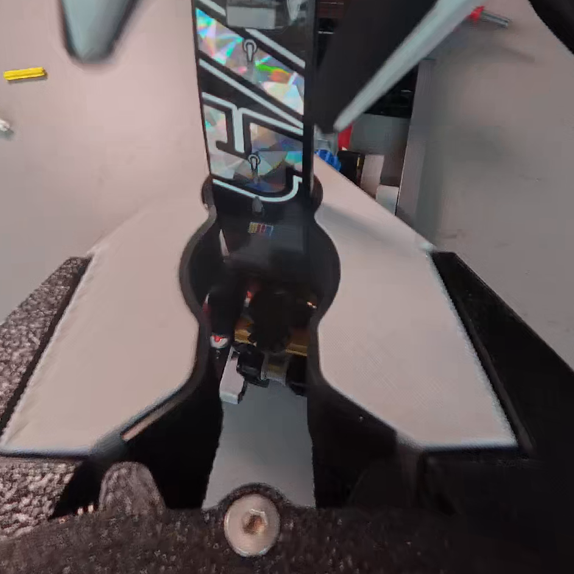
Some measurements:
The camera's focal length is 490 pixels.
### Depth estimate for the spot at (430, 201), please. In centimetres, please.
~20.6 centimetres

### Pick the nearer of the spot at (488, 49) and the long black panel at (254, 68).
the long black panel at (254, 68)

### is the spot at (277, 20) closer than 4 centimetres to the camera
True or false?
false

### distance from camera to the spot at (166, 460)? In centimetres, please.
~7.4 centimetres

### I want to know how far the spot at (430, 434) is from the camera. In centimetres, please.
~6.9 centimetres

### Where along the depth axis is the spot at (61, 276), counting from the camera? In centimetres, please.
~9.0 centimetres

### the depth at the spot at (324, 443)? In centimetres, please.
~8.3 centimetres

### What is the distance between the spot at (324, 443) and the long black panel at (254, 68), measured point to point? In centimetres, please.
~6.8 centimetres

